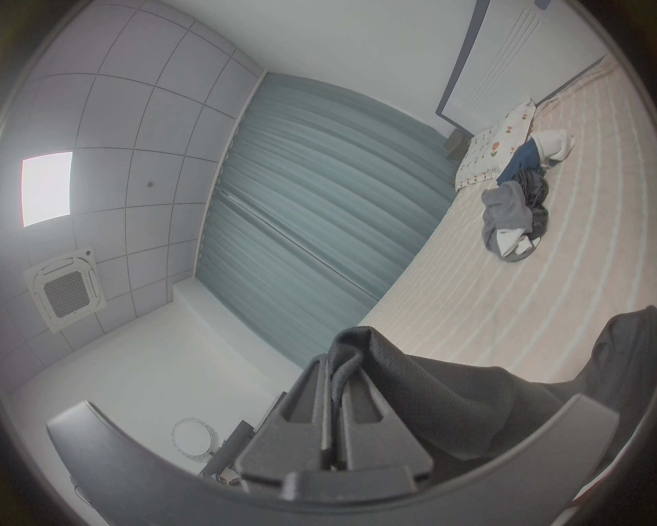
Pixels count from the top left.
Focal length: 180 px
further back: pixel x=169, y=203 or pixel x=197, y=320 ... Pixel x=197, y=320
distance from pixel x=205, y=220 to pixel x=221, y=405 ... 2.62 m
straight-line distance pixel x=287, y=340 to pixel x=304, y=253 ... 1.33 m
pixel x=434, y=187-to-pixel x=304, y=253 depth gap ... 0.56 m
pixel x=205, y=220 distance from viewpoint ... 2.30 m
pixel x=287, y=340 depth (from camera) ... 2.39 m
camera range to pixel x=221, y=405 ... 1.74 m
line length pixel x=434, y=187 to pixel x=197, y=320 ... 3.52 m
